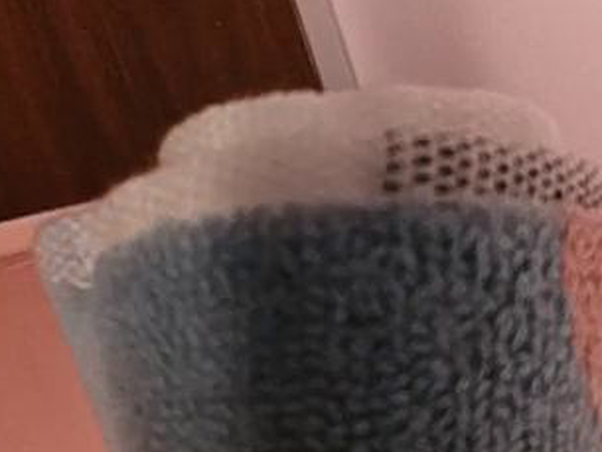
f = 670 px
Is the spot at (377, 350) in front of the spot at (441, 75), as seen from the camera? True or false? -> true
The spot at (103, 72) is how far from the camera? Tell me briefly. -> Relative to the camera, the spot at (103, 72) sits at a depth of 203 millimetres.
distance the spot at (419, 301) and the spot at (441, 75)
Tell me briefly. -> The 3D distance between the spot at (419, 301) and the spot at (441, 75) comes to 219 millimetres.
How far does the spot at (231, 6) lie from the point of view of this shot? Tell me briefly. -> Measured from the camera, the spot at (231, 6) is 235 millimetres away.
